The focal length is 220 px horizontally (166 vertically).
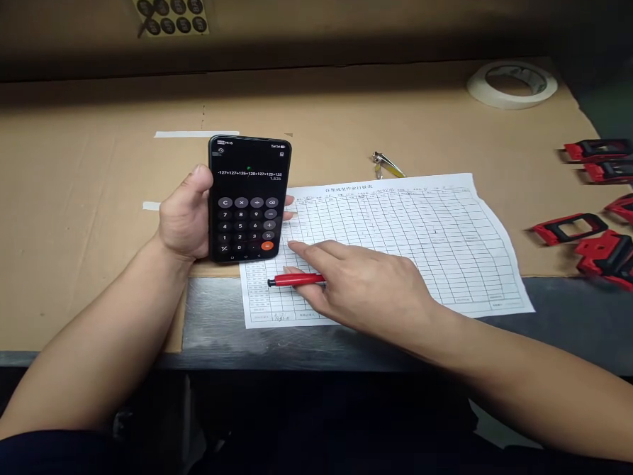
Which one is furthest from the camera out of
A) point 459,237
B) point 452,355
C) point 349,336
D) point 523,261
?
point 523,261

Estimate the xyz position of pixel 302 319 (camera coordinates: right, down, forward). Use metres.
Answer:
(-0.018, 0.118, 0.257)

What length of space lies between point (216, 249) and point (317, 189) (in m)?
0.165

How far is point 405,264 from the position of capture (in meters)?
0.216

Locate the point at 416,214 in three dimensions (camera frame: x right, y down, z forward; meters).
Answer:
(0.110, -0.037, 0.307)

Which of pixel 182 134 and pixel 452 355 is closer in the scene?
pixel 452 355

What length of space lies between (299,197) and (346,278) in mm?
154

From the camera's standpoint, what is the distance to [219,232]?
0.210 m

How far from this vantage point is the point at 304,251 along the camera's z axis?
8.67 inches

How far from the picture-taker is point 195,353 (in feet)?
0.737

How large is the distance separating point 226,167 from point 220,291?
0.181 meters

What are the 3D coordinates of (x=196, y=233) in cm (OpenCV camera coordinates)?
(-10.3, -0.4, 17.7)

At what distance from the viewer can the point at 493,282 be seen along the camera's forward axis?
301 mm

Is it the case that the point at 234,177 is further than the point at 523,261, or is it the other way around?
the point at 523,261

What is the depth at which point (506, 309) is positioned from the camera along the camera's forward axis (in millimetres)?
302

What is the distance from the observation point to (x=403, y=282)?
0.665 feet

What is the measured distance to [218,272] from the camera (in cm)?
25.0

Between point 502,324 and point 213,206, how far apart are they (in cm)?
34.8

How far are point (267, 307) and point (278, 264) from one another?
2.51 inches

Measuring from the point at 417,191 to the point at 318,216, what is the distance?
12.5 centimetres

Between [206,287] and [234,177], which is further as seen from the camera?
[206,287]

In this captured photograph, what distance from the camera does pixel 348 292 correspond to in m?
0.192

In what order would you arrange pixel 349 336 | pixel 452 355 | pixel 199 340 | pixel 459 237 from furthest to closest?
pixel 459 237 > pixel 349 336 > pixel 199 340 > pixel 452 355
